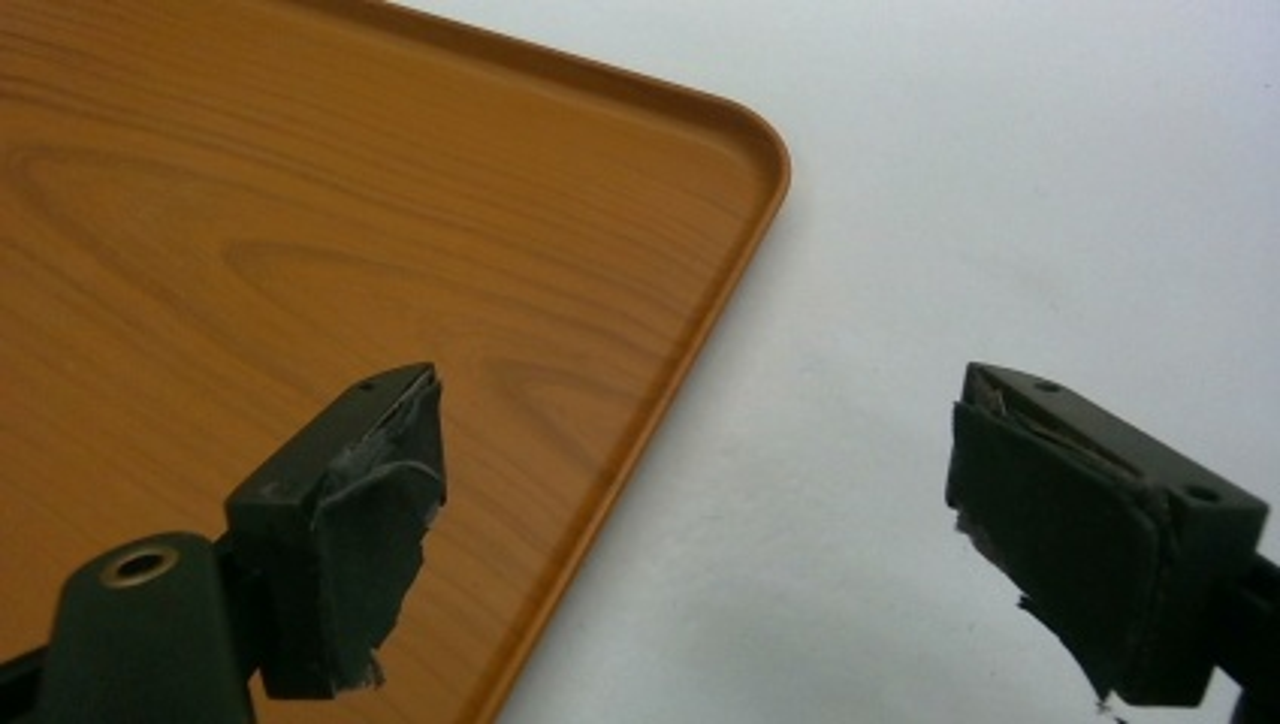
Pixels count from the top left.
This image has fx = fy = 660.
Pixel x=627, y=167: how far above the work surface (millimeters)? 0 mm
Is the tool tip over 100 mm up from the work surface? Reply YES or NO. NO
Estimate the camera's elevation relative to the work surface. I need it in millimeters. 156 mm
